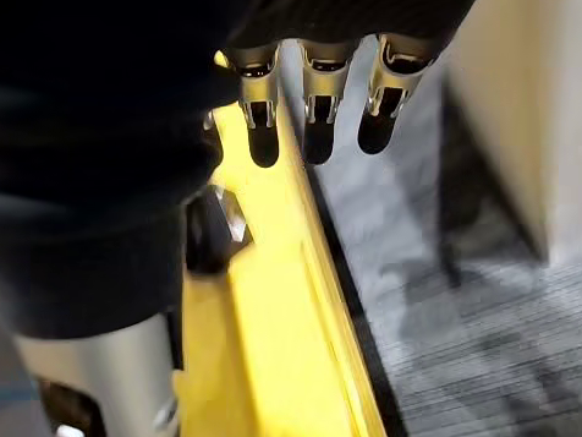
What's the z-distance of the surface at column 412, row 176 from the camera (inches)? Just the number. 23.4
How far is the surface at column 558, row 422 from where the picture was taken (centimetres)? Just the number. 44.6
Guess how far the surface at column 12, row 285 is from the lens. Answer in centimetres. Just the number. 5.2
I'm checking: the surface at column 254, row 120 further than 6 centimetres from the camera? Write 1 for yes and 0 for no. 1
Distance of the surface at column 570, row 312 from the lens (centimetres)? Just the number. 45.7
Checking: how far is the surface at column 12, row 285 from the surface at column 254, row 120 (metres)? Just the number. 0.100
